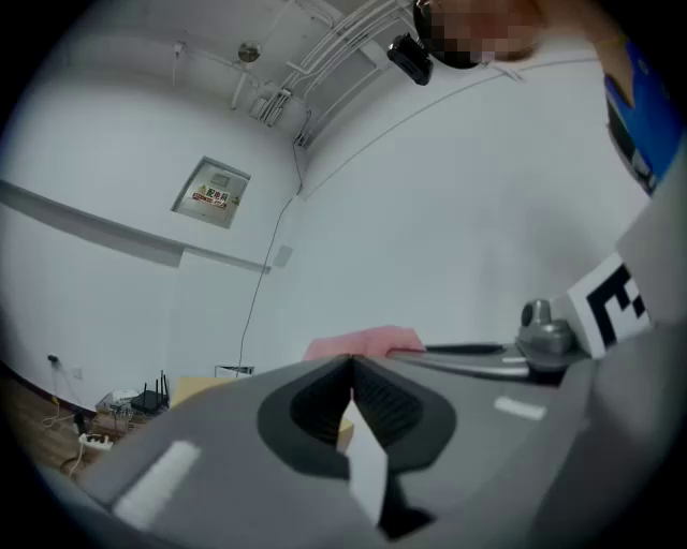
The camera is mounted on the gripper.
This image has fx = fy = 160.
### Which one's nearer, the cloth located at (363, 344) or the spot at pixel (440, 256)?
cloth located at (363, 344)

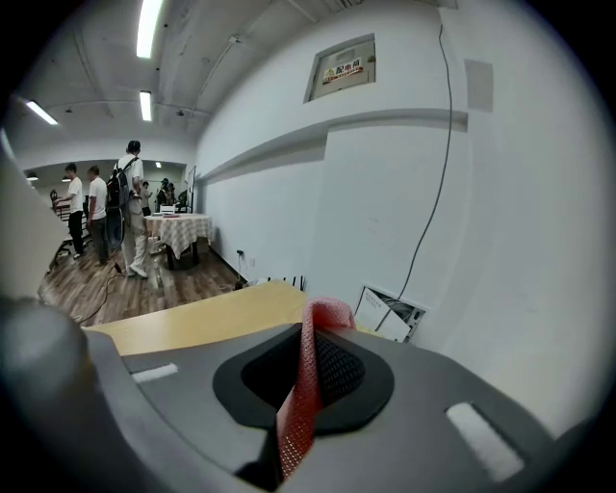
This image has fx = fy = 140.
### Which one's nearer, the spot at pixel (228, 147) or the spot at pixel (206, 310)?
spot at pixel (206, 310)

